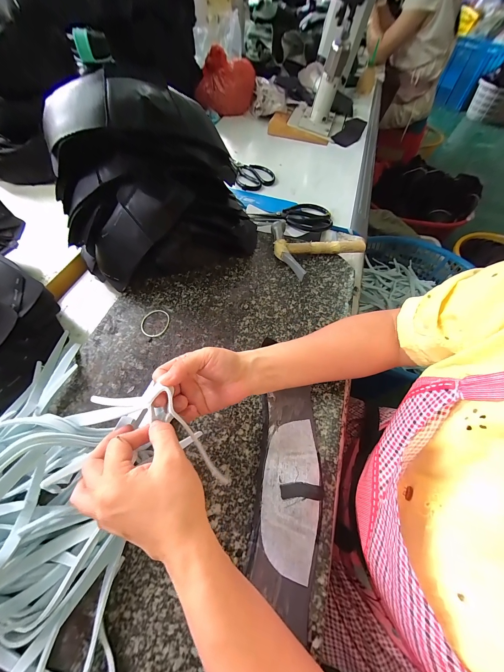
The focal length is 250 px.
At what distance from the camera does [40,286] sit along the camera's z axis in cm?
36.2

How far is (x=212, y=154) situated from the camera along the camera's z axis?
13.73 inches

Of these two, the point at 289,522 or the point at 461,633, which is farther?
the point at 289,522

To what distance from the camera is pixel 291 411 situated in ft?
1.067

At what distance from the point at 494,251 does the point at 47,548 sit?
171.6 centimetres

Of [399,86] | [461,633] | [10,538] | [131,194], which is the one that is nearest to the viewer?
[461,633]

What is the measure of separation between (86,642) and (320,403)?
12.75 inches

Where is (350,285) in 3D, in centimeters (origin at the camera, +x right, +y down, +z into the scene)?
(18.0, -9.3, 45.1)

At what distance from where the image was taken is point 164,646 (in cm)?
21.9

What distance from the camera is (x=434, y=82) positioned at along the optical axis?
114.0 cm

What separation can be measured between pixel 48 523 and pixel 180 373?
18.0cm

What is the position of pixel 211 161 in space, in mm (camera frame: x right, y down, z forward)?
(-58, -245, 346)

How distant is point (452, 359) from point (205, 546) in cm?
26.2

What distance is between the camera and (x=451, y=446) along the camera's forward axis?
200 millimetres

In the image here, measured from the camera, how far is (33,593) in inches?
8.42

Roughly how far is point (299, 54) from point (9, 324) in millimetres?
1072

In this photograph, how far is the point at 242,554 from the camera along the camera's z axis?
0.830 feet

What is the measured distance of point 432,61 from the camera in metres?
0.994

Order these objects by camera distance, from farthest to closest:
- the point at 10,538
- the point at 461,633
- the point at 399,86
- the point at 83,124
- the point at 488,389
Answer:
1. the point at 399,86
2. the point at 83,124
3. the point at 10,538
4. the point at 488,389
5. the point at 461,633

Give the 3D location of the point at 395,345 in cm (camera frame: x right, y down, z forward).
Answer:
(16.8, 1.1, 28.8)

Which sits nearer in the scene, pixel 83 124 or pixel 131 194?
pixel 83 124

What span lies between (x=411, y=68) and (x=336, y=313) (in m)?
1.286

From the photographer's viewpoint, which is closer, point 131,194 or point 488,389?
point 488,389
